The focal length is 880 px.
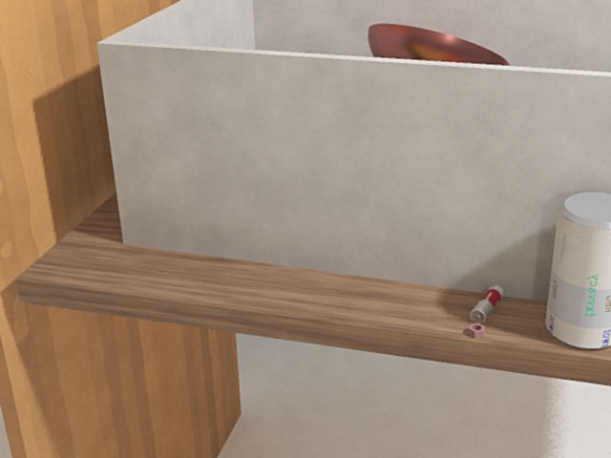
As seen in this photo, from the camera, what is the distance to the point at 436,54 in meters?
0.988

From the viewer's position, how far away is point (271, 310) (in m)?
0.823

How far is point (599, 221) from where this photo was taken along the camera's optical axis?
701 millimetres

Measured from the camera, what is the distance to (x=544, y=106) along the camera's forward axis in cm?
74.6

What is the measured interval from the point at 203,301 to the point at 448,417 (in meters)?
0.992

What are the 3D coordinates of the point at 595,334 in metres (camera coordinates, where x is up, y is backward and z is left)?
(-0.089, -0.743, -0.245)

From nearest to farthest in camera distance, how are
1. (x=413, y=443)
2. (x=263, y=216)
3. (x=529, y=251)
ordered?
(x=529, y=251) < (x=263, y=216) < (x=413, y=443)

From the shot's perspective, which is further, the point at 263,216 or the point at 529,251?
the point at 263,216

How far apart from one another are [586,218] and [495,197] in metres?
0.107

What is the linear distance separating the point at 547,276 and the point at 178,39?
48.4 cm

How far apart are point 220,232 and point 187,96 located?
14.5cm

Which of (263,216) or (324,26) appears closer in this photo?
(263,216)

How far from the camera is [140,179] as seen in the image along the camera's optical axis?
0.907 meters

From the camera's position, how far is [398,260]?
85.5 cm

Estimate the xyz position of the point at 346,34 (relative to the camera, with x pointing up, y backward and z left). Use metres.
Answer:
(0.260, -1.179, -0.054)

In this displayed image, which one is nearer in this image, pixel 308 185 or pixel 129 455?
pixel 308 185

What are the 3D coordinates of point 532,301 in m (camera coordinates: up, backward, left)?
(-0.069, -0.826, -0.213)

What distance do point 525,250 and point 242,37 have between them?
21.42 inches

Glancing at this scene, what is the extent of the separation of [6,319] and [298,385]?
96.7cm

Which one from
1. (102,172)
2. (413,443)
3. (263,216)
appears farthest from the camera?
(413,443)

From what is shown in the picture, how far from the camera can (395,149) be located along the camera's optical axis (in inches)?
31.70

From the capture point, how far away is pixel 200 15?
1.046m

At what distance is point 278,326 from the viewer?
32.50 inches
